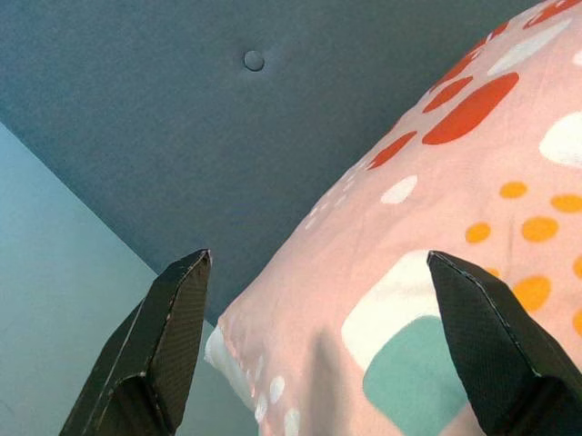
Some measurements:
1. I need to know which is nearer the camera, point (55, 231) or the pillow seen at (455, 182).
The pillow seen at (455, 182)
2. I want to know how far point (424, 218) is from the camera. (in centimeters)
19.5 centimeters
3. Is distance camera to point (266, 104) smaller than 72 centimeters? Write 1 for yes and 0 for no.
1
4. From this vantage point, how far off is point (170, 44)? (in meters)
0.373 meters
